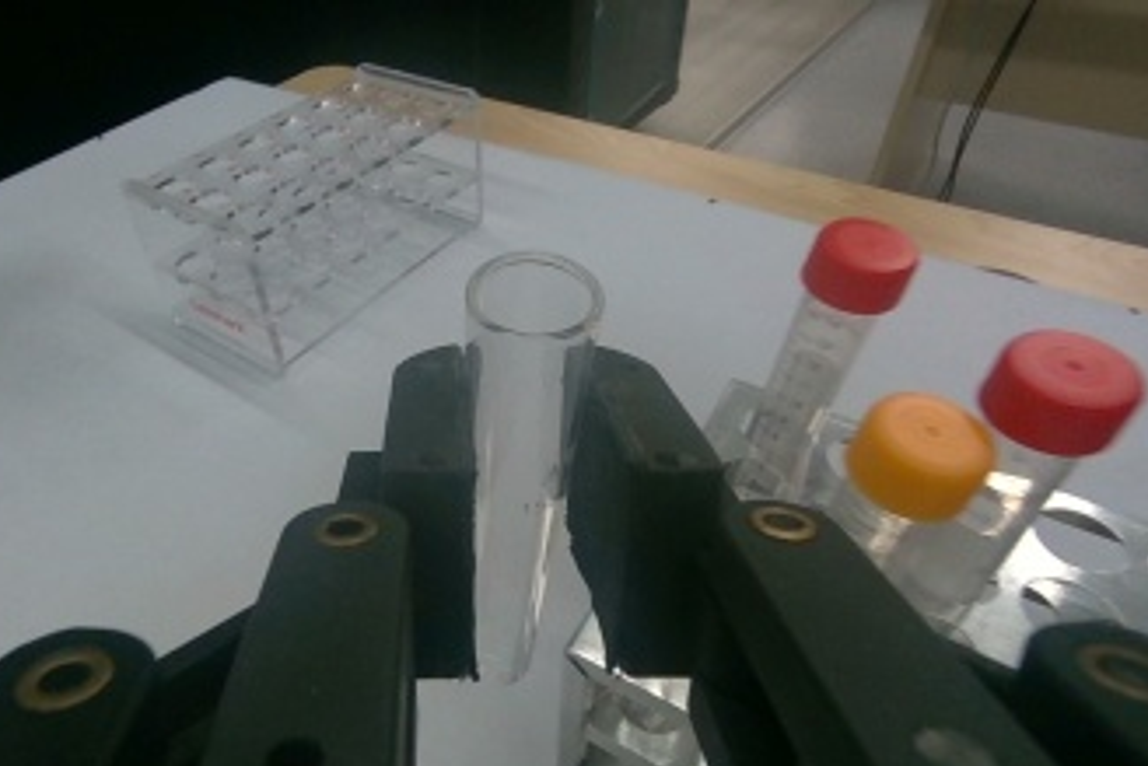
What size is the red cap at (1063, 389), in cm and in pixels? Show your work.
True span ≈ 2.2 cm
Edges: (1034, 449), (1090, 336)
Apparent span = √((1090 - 1034)² + (449 - 336)²) = 126 px
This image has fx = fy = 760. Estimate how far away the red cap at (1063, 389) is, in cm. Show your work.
Depth = focal length × true span / apparent span = 760 × 2.2 / 126 = 13.3 cm
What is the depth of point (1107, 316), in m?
0.341
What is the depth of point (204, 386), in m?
0.339
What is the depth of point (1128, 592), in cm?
16.3
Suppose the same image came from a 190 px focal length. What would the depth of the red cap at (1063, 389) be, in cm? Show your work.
Depth = focal length × true span / apparent span = 190 × 2.2 / 126 = 3.3 cm
